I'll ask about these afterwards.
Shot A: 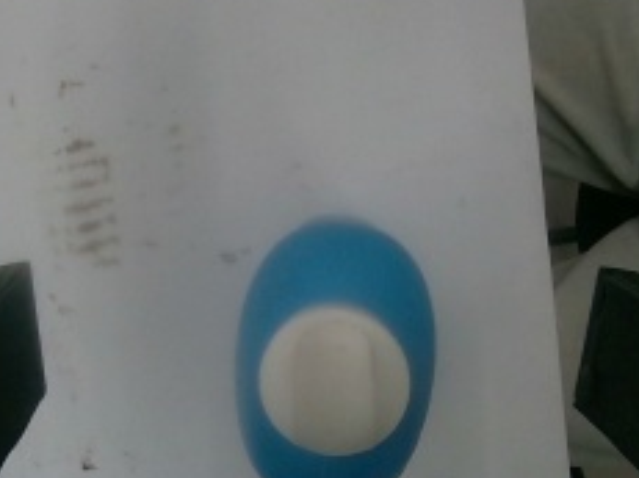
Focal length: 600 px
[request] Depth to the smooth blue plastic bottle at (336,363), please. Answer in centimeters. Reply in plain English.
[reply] The image puts the smooth blue plastic bottle at (336,363) at a depth of 12.6 cm.
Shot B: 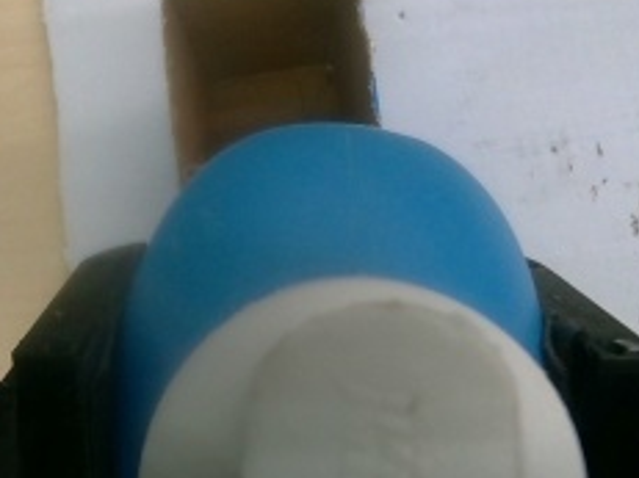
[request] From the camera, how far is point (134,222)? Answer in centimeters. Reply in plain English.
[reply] Point (134,222) lies at roughly 45.3 cm from the camera.
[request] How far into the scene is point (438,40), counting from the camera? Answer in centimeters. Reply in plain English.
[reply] The image puts point (438,40) at a depth of 46.4 cm.
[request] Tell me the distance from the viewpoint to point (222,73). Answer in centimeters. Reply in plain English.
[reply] The distance from the camera to point (222,73) is 43.7 cm.
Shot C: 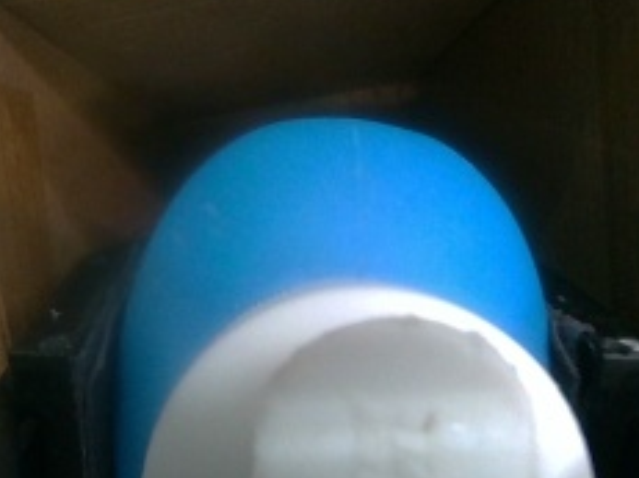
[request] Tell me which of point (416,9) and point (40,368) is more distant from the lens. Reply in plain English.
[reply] Of point (416,9) and point (40,368), the one sitting further away is point (416,9).
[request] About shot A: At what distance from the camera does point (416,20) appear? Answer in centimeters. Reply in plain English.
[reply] The estimated depth of point (416,20) from the camera is 31.6 cm.
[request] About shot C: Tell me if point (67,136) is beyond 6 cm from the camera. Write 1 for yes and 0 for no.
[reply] 1
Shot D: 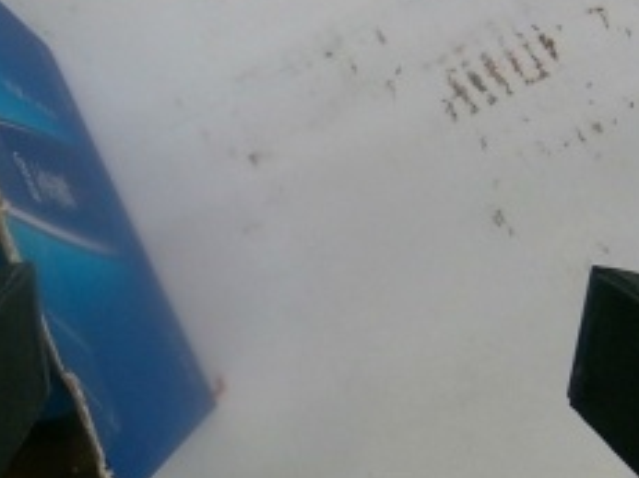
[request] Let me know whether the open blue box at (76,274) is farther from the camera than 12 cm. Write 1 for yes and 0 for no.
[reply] 1
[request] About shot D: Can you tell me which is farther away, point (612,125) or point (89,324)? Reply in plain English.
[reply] Of point (612,125) and point (89,324), the one with the larger depth is point (612,125).
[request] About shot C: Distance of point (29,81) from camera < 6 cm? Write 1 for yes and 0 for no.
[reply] 0
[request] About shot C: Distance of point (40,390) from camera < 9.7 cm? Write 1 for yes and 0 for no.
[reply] 1
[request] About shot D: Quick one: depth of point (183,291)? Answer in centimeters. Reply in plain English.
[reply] In camera coordinates, point (183,291) has a depth of 34.9 cm.
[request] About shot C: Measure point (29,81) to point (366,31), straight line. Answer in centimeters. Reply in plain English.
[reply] The direct distance between point (29,81) and point (366,31) works out to 7.7 cm.
